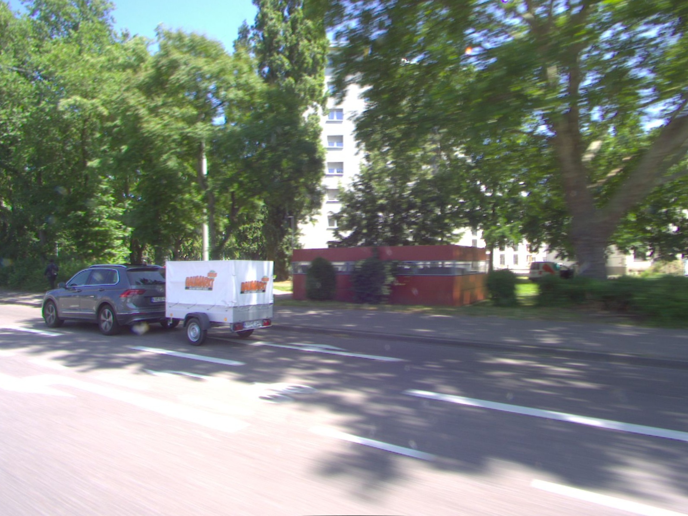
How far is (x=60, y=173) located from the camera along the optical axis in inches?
925

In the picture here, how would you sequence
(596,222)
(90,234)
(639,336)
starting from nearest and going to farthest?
(639,336) → (596,222) → (90,234)

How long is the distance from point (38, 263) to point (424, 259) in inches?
959

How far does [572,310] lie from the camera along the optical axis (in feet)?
37.5

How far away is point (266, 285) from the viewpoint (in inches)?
340

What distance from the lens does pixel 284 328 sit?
10697 millimetres

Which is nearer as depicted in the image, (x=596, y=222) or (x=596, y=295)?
(x=596, y=295)

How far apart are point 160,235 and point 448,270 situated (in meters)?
13.8

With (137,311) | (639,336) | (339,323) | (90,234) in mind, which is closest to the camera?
(639,336)

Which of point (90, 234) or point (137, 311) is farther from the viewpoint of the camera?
point (90, 234)

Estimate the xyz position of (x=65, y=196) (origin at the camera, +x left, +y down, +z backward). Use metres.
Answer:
(15.75, -3.35, -24.27)

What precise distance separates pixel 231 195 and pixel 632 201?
1590 cm

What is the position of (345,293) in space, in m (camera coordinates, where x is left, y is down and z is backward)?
(-0.10, 1.48, -18.16)

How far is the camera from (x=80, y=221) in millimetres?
24158

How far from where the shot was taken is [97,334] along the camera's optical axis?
10063 mm

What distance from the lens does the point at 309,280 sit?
16.7 m

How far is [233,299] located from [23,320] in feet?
28.5

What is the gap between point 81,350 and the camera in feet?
26.1

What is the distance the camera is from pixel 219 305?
840 cm

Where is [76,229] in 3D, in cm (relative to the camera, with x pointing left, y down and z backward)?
(1507, -155, -2415)

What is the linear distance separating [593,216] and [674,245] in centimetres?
2134

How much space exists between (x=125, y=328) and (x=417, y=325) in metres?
6.84
